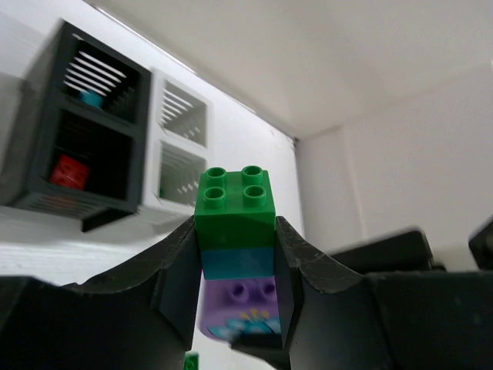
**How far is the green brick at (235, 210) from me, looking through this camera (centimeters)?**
About 11.6 cm from the camera.

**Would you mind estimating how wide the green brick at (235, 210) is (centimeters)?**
Maybe 3.0 cm.

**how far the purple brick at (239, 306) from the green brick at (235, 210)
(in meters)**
approx 0.064 m

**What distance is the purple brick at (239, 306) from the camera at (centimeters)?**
Its depth is about 15.3 cm.

